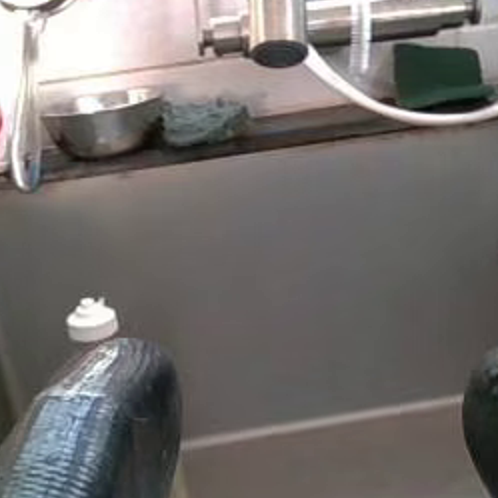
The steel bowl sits 51.4 centimetres from the camera.
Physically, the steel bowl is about 7.3 centimetres in length.
